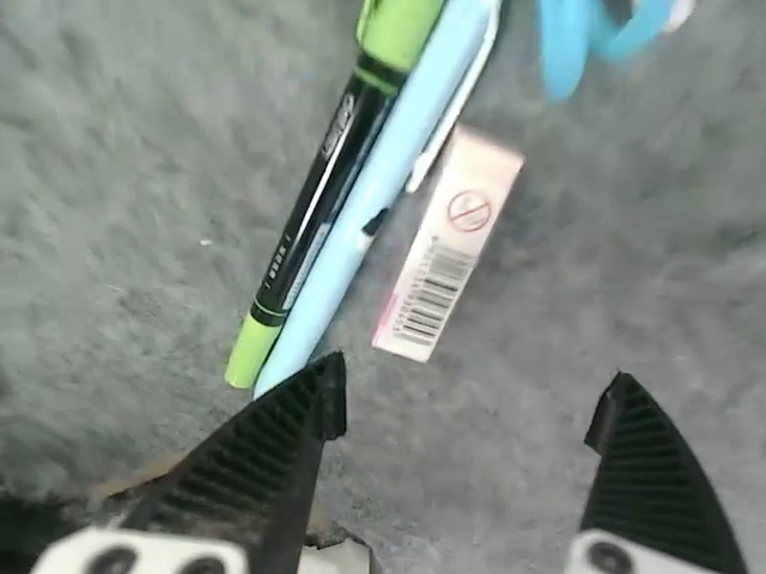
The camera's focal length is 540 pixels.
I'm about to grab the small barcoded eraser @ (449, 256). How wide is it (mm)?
Maybe 16 millimeters.

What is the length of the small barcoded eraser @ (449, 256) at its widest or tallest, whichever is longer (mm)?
Somewhere around 58 millimeters.

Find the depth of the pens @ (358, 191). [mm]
Around 129 millimeters.

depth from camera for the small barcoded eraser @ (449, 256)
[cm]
Around 12.8 centimeters.

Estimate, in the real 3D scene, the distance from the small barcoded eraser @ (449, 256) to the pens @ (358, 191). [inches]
1.1 inches or so.

